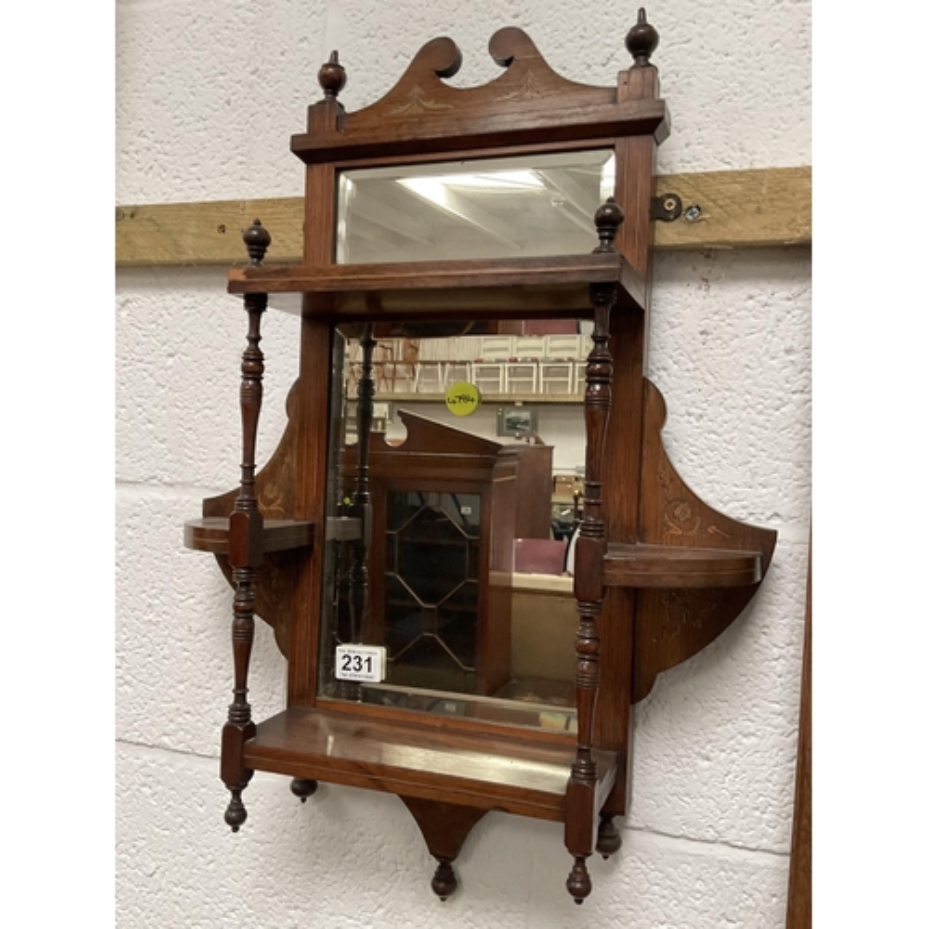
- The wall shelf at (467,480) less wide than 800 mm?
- yep
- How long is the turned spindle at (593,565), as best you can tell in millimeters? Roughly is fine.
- 545 mm
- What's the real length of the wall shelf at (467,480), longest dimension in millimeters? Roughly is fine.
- 747 mm
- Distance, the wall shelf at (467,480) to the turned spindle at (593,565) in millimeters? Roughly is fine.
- 183 mm
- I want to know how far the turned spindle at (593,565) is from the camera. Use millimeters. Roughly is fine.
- 1027 mm
